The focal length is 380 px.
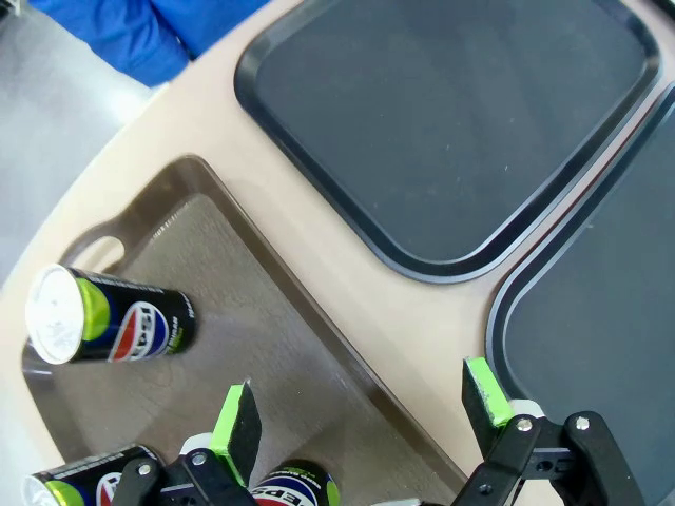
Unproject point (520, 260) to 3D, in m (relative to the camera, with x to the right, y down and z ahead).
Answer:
(0.120, 0.002, 0.231)

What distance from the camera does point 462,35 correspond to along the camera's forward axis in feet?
0.845

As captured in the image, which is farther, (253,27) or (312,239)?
(253,27)

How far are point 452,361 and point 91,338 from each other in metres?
0.210

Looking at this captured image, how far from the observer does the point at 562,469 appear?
79mm

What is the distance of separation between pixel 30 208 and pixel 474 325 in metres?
1.552

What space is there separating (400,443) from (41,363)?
0.337 metres

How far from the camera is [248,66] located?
0.283 metres

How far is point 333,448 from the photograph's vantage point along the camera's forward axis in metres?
0.236

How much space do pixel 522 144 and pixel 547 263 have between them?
85mm

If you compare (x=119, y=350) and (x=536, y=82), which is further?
(x=536, y=82)

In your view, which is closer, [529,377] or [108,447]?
[529,377]

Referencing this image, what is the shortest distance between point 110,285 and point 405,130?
21.3 centimetres

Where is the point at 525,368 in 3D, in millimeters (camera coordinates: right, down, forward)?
(122, 72, 221)

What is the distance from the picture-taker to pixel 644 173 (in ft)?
0.719

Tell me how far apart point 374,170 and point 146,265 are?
191 millimetres

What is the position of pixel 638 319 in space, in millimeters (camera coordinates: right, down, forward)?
(214, 44, 209)

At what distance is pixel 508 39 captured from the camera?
25.1 centimetres

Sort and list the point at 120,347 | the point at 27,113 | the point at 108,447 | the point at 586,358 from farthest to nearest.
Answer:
1. the point at 27,113
2. the point at 108,447
3. the point at 586,358
4. the point at 120,347

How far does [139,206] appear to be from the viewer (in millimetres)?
268

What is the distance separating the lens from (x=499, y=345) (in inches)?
8.91

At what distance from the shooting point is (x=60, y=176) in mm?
1095

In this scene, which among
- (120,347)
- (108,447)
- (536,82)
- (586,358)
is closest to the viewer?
(120,347)
